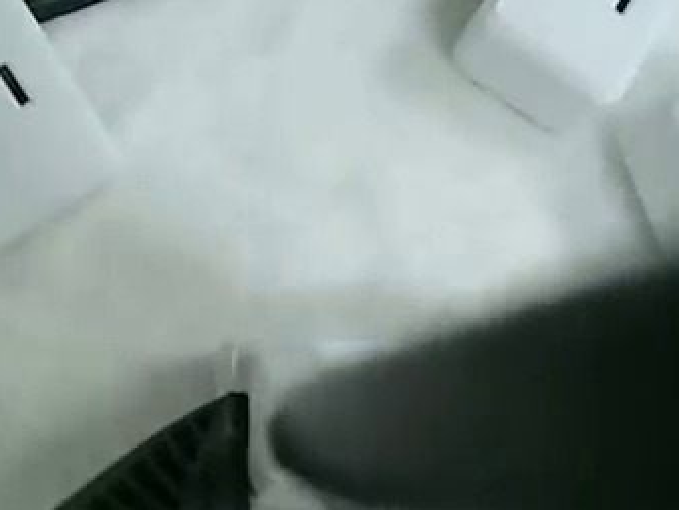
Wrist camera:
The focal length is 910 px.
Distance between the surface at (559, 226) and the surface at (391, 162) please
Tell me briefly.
Best guess: 0.034 meters.
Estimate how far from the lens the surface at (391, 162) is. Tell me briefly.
I'd say 0.173 meters.
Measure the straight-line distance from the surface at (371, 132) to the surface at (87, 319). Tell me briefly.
0.063 meters or so.
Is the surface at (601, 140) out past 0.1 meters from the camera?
Yes.
